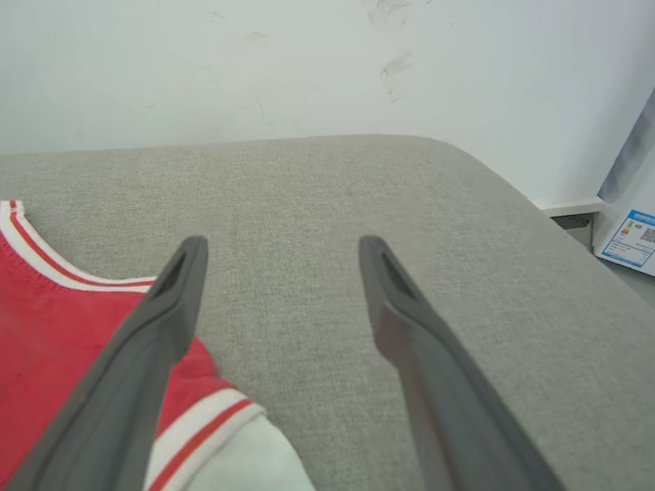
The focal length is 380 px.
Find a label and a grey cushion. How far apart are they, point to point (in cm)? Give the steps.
Label: pixel (637, 238), depth ≈ 68.4 cm
Grey cushion: pixel (366, 206), depth ≈ 29.5 cm
Difference in the image plane ≈ 59.9 cm
Depth difference = 68.4 - 29.5 = 38.9 cm
Straight-line distance = √(difference in the image plane² + depth difference²) = √(59.9² + 38.9²) = 71.4 cm
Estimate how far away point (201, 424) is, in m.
0.13
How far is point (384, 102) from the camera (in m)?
0.60
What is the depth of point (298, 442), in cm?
15.7
